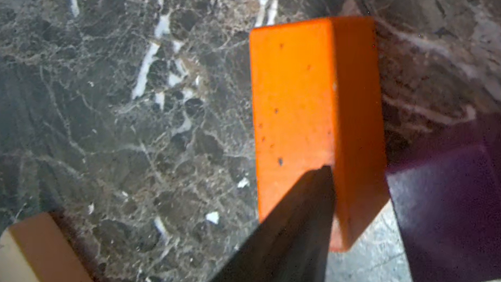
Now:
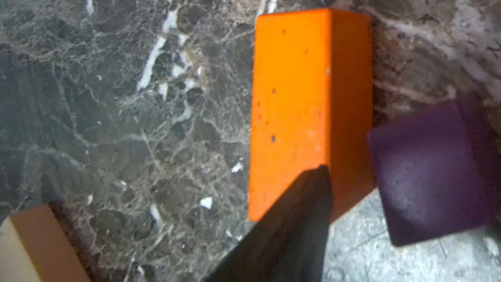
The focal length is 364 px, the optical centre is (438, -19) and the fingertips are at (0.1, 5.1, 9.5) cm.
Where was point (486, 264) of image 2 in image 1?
out of view
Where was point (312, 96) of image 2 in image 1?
[319, 115]
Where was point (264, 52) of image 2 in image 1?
[261, 68]
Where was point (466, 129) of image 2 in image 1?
[488, 157]
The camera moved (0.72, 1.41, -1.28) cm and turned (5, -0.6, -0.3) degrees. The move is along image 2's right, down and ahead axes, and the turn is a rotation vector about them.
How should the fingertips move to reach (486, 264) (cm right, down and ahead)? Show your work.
Match in image 1: out of view, so can't triangulate
Estimated depth ≈ 11.6 cm
Right of the camera ≈ 1.6 cm
Down from the camera ≈ 8.4 cm
Offset = (right, down, depth) - fingertips = (1.6, 8.4, 11.6) - (0.1, 5.1, 9.5) = (1.5, 3.3, 2.1) cm
Between the fingers? no
